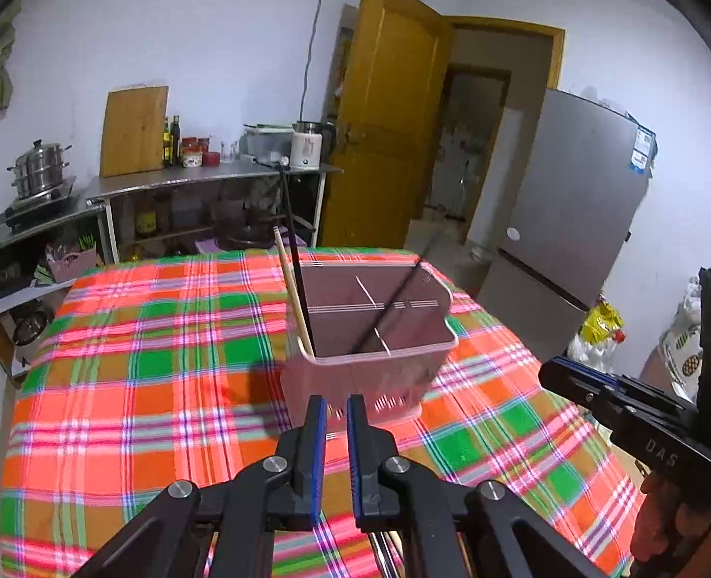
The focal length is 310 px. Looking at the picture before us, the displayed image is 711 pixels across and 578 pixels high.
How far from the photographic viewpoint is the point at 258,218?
1575 mm

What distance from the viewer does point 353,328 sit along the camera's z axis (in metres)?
0.273

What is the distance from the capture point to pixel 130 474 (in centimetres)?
18.1

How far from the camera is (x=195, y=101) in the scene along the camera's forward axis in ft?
3.937

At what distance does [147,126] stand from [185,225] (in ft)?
1.901

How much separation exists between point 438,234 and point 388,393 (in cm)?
264.1

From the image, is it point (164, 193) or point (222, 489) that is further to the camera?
point (164, 193)

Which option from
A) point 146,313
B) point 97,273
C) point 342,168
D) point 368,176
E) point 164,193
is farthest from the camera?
point 368,176

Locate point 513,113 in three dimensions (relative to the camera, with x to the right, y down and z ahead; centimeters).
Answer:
(152.7, -173.8, 234.5)

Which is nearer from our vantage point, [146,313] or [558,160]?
[146,313]

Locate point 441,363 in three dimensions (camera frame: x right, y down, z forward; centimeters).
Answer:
(8.3, 7.0, 28.1)

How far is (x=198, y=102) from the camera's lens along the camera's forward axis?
1213 millimetres

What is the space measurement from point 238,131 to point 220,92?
258 mm

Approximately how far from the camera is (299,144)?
1.316m

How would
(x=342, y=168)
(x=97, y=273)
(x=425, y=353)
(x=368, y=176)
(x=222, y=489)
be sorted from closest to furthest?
(x=222, y=489) < (x=425, y=353) < (x=97, y=273) < (x=342, y=168) < (x=368, y=176)

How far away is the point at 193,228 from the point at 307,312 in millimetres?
1450

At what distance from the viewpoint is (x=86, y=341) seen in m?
0.288

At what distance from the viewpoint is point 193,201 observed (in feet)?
4.551

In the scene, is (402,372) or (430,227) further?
(430,227)

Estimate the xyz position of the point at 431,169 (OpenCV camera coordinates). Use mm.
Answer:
(894, -1416, 3352)

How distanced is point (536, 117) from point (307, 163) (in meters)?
2.311

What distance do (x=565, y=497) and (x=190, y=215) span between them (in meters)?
1.715

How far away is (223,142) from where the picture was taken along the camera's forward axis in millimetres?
1426
